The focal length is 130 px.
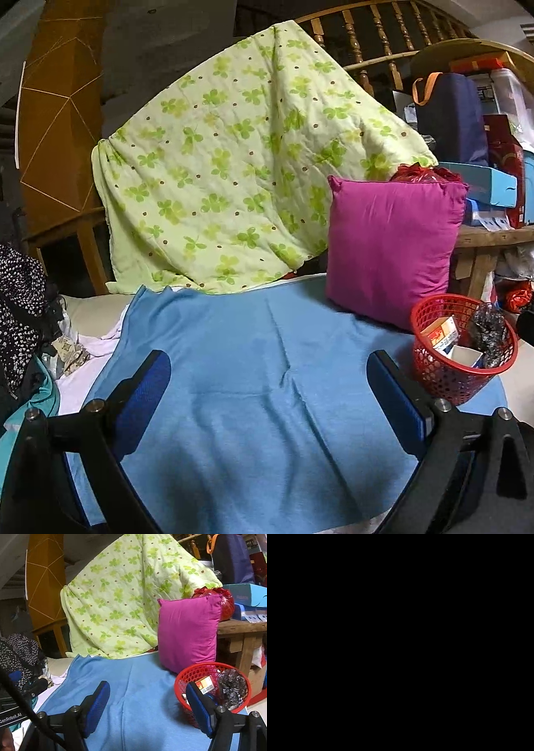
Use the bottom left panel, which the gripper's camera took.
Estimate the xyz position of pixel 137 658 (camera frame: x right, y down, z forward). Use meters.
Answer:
(0.028, 0.119, 0.945)

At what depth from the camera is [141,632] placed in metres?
1.149

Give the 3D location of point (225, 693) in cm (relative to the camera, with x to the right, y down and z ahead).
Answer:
(25.4, 14.0, 27.3)

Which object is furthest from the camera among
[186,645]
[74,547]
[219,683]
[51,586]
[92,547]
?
[92,547]

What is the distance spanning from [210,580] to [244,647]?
42.1cm

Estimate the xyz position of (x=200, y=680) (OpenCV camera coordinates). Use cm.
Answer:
(21.4, 12.3, 36.6)

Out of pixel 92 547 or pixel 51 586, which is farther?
pixel 92 547

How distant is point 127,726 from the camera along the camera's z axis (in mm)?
381

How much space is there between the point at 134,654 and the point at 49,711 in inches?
30.88

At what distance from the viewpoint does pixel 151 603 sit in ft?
3.278

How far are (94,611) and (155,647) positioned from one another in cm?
68.2

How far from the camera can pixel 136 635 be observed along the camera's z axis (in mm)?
1158

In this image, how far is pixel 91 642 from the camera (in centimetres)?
124.0

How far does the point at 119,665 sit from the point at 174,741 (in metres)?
0.653

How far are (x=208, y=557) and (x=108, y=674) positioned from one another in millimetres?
1572

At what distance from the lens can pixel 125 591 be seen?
1180mm

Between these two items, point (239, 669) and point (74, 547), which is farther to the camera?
point (74, 547)

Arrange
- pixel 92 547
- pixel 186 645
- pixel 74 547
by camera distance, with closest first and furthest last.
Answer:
pixel 186 645 → pixel 74 547 → pixel 92 547

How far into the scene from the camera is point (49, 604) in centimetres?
107.2

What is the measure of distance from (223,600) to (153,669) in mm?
522

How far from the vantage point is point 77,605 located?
1.225m

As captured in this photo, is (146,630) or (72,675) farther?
(146,630)

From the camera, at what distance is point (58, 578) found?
1.177 meters
